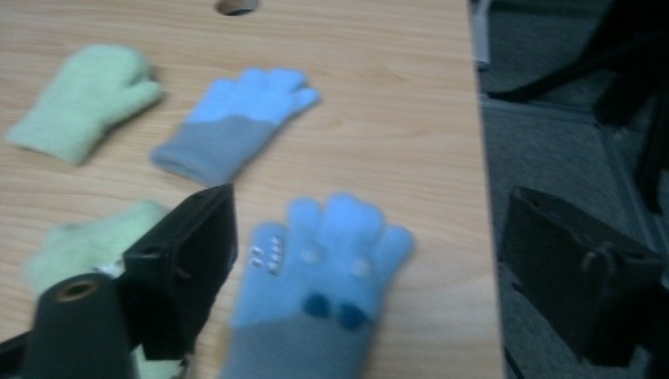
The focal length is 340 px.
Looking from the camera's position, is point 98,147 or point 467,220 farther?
point 98,147

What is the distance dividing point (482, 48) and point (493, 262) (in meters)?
1.352

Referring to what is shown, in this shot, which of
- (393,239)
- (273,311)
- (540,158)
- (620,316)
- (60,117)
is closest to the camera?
(620,316)

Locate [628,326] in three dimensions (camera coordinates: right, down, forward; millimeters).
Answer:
(54, 25, 62)

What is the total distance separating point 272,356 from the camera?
0.156 meters

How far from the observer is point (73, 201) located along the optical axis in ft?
0.732

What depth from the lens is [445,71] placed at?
0.303 metres

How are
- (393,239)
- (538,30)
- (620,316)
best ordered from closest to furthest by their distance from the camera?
(620,316), (393,239), (538,30)

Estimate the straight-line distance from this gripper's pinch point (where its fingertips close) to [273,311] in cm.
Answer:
8.7

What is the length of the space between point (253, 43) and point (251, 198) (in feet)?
0.605

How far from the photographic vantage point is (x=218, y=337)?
173 mm

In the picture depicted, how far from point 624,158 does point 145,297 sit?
51.82 inches

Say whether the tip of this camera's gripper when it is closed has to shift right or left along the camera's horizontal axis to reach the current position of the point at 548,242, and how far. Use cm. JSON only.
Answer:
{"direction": "right", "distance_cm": 3.7}

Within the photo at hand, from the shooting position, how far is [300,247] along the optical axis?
0.192 m

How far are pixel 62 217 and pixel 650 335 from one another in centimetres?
27.7

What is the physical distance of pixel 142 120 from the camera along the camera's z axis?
0.268m

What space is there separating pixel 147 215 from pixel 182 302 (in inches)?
5.42

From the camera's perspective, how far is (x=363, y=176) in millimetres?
234

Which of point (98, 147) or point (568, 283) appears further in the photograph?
point (98, 147)

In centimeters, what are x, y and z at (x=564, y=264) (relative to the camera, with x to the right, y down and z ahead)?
(4.7, 1.5, 6.9)

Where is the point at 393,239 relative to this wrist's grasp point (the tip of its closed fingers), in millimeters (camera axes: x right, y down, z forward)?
(26, 22, 85)

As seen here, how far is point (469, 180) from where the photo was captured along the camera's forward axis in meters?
0.231

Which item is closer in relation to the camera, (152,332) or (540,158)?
(152,332)

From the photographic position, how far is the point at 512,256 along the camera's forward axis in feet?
0.282

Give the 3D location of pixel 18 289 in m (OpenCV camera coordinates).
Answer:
(-0.175, 0.056, 0.189)

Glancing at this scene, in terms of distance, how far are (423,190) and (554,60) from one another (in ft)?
4.701

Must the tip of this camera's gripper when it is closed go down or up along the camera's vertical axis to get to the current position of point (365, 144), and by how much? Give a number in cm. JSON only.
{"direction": "up", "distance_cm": 3.9}
